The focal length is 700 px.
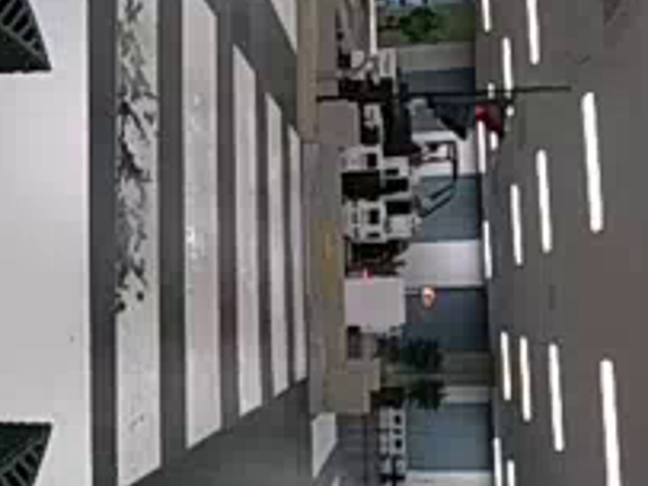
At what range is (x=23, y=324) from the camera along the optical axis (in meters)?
0.505

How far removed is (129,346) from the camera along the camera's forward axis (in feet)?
8.181

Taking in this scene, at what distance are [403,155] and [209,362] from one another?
287.85 inches

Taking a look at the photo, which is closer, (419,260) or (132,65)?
(132,65)

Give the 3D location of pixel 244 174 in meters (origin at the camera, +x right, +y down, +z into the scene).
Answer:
(-0.508, -0.432, 4.350)

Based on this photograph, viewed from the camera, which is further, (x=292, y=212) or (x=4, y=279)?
(x=292, y=212)

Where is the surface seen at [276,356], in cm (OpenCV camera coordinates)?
(-36.0, 83.4, 510.2)

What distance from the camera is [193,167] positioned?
3.320m

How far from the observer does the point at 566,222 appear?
7545mm

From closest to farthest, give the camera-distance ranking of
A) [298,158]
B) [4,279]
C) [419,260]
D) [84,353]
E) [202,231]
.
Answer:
[4,279]
[84,353]
[202,231]
[298,158]
[419,260]

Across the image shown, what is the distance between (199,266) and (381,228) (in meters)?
6.175

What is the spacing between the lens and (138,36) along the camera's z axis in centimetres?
270.5

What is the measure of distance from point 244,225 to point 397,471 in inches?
407.79

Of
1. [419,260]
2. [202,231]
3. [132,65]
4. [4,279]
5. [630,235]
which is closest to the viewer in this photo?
[4,279]

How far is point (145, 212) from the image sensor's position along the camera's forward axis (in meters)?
2.709

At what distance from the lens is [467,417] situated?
1320.2cm

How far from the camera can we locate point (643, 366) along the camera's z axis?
523.7 centimetres

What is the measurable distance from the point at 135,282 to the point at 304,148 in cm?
435.1

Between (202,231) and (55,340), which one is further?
(202,231)

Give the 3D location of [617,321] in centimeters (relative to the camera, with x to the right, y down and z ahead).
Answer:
(241.6, 64.7, 582.1)

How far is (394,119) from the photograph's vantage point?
9970 millimetres

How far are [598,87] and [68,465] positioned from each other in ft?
20.816

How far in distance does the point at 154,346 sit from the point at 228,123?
1.662 m
